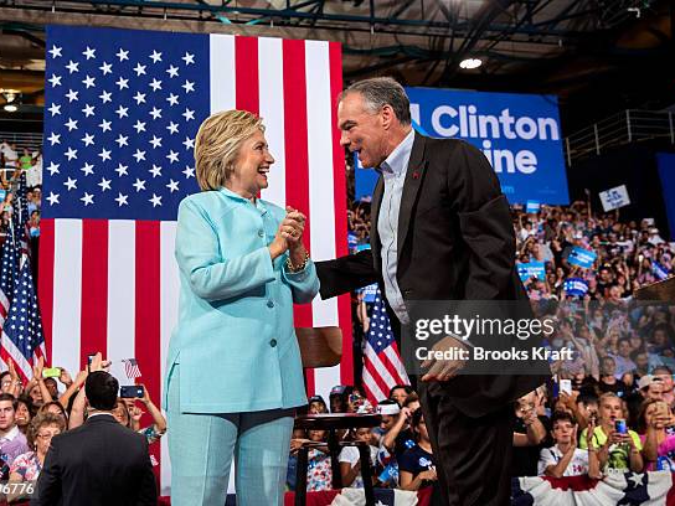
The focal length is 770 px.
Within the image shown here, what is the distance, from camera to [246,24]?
963 centimetres

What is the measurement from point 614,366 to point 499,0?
496cm

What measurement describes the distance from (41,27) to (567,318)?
8.06 m

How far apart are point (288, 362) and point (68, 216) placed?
280 centimetres

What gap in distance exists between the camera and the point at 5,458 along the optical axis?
170 inches

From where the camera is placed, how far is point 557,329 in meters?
1.83

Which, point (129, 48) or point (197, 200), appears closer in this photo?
point (197, 200)

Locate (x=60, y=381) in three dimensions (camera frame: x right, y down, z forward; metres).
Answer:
(-1.50, 0.70, 4.18)

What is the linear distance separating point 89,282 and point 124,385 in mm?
594

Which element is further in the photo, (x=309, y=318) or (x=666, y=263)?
(x=666, y=263)

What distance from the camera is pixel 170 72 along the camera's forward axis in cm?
447

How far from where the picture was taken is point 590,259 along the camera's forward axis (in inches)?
345

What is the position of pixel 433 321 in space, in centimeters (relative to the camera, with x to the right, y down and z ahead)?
(21, 15, 167)

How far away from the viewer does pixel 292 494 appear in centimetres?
414

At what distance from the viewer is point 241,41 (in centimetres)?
457

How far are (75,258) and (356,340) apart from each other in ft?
10.2

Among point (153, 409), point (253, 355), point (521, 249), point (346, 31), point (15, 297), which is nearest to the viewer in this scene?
point (253, 355)

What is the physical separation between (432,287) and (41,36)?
9991 mm

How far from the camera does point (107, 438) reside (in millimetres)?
2862

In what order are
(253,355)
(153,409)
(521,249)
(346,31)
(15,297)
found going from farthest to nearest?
(346,31) > (521,249) > (15,297) > (153,409) > (253,355)

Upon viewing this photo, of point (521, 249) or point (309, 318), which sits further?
point (521, 249)

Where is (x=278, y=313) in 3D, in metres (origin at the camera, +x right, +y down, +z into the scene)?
(-0.13, 0.14, 1.76)

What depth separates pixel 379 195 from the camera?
6.71 ft
